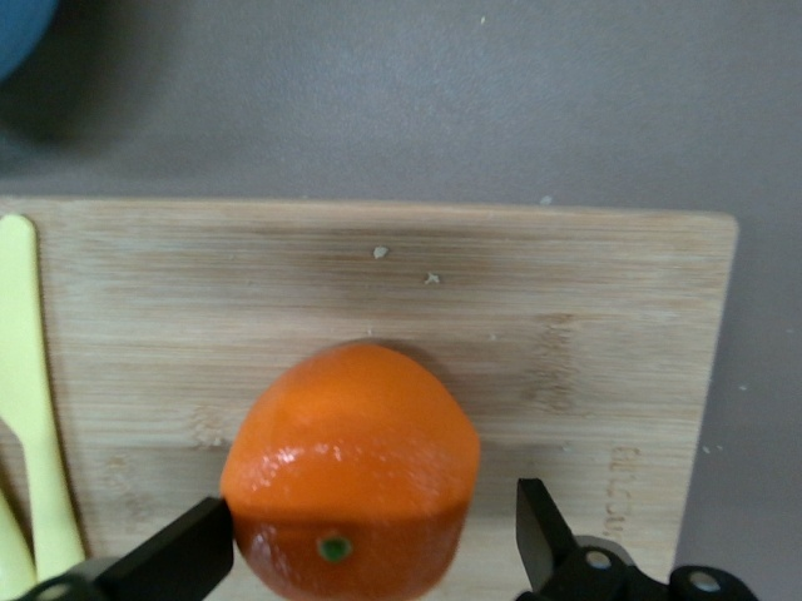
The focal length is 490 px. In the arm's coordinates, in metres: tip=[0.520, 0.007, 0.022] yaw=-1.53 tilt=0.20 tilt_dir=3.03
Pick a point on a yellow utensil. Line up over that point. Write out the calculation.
Yellow utensil: pixel (29, 390)
Where the gripper would land: (374, 489)
Gap right in the picture ≈ -0.122 m
Gap up in the picture ≈ 0.033 m
Picture right, in the arm's axes = (cos(yaw), sin(yaw)) = (cos(-1.53), sin(-1.53)) = (0.041, -0.999)
Picture up, in the arm's axes = (-sin(yaw), cos(yaw)) = (0.999, 0.041)
Move = gap right * picture right + gap up * picture up = -0.122 * (0.041, -0.999) + 0.033 * (0.999, 0.041) = (0.028, 0.123) m
Target = tip + move = (0.520, 0.007) + (0.028, 0.123) = (0.548, 0.130) m
Length of the move = sqrt(0.028^2 + 0.123^2) = 0.126 m
Lined up before moving (within 0.02 m)? 0.126 >= 0.02, so no
